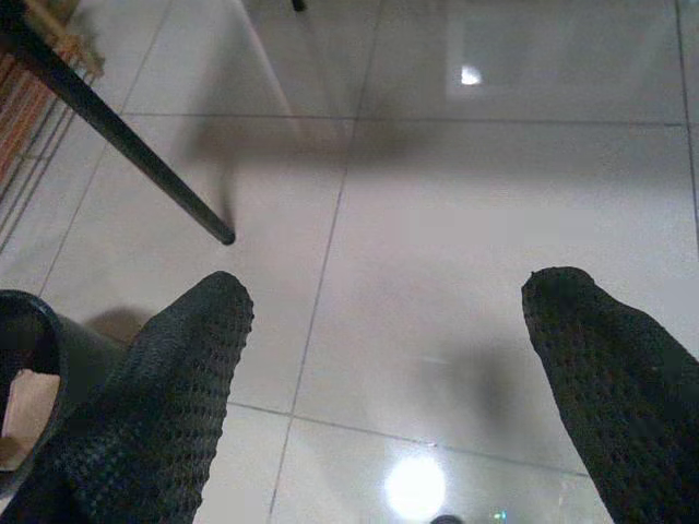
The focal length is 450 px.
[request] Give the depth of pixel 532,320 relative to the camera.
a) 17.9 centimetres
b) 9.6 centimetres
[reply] b)
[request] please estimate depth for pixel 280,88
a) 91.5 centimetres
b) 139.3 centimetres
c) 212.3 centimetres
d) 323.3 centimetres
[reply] a)
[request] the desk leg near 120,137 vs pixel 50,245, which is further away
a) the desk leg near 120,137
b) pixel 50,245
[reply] b)
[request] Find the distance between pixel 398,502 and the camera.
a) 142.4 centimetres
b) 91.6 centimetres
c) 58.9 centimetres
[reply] c)
